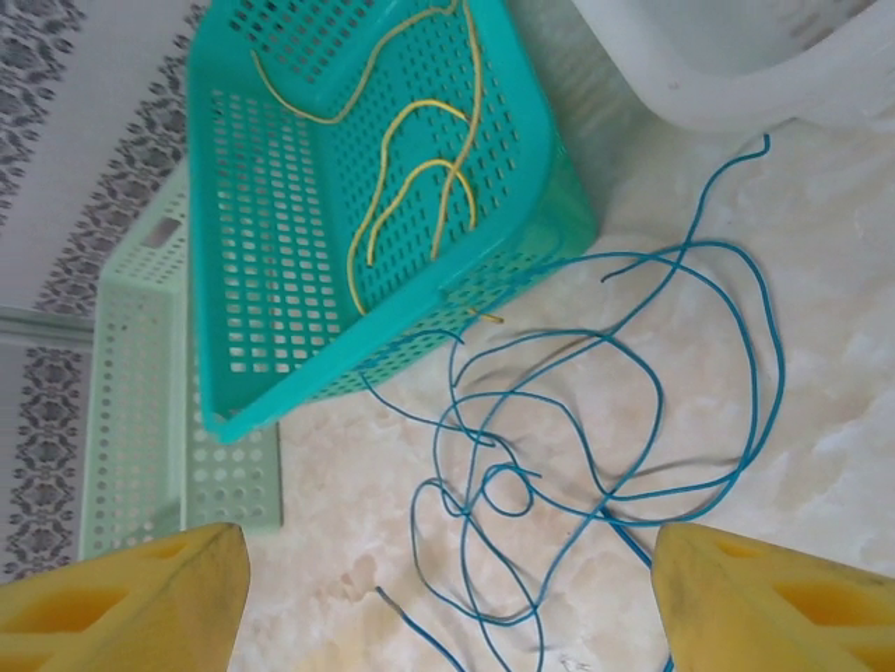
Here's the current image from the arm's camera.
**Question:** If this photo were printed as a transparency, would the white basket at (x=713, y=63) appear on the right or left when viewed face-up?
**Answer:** right

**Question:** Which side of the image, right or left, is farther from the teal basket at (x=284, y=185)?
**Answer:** right

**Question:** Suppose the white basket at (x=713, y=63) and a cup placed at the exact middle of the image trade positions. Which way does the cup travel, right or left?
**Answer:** right

